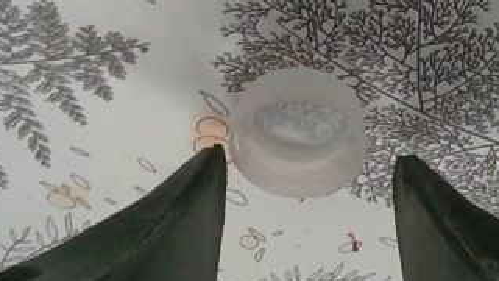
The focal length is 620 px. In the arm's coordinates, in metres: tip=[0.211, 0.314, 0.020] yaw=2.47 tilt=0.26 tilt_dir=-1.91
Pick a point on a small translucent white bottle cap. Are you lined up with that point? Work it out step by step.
Small translucent white bottle cap: at (298, 122)
Where the gripper would land: (312, 140)
Gap right in the image ≈ -0.004 m
Gap up in the image ≈ 0.005 m
Image right, in the arm's axes = (cos(yaw), sin(yaw)) = (cos(2.47), sin(2.47)) = (-0.783, 0.622)
Image up, in the arm's axes = (-sin(yaw), cos(yaw)) = (-0.622, -0.783)
Move = gap right × image right + gap up × image up = -0.004 × (-0.783, 0.622) + 0.005 × (-0.622, -0.783) = (0.000, -0.006) m
New position = tip + move = (0.211, 0.314) + (0.000, -0.006) = (0.211, 0.308) m
Distance to move = √(0.000² + (-0.006)²) = 0.006 m
Lined up (within 0.02 m)? 0.006 < 0.02, so yes
